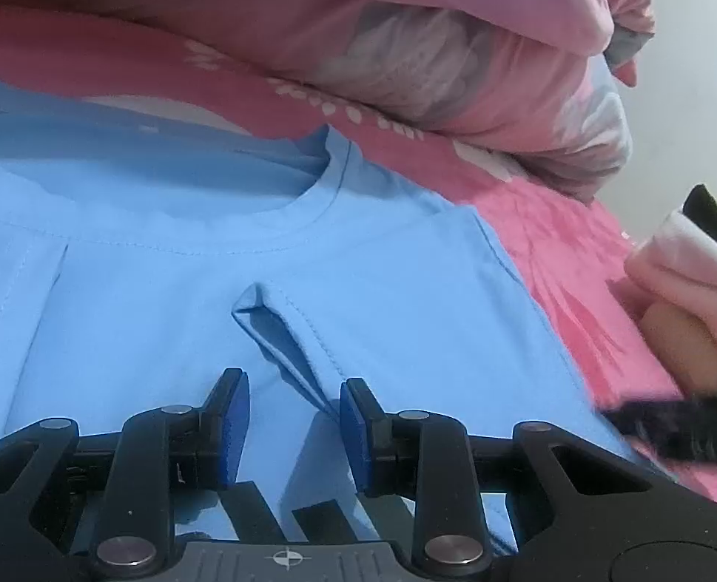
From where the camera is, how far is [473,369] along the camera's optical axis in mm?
219

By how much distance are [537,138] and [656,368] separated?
0.257 metres

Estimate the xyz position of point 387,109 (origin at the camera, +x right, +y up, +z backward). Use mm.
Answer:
(24, 138, -409)

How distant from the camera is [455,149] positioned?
46.6cm

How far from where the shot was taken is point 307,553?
6.5 cm

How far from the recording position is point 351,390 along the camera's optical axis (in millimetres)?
136

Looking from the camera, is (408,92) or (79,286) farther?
(408,92)

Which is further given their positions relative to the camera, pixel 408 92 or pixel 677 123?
pixel 677 123

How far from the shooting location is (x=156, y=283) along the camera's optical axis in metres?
0.156

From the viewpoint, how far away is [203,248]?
0.179 metres

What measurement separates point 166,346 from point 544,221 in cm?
40.1

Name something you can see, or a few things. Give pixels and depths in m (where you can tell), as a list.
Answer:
- pale pink sleeve [710,292]: 0.381 m
- pink bedsheet [570,248]

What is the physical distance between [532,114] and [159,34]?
1.125 ft

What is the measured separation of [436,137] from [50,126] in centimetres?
34.5

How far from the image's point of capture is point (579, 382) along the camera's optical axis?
0.849 feet

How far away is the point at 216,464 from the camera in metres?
0.095

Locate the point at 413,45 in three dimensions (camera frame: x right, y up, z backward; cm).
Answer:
(4.2, 17.1, -36.3)
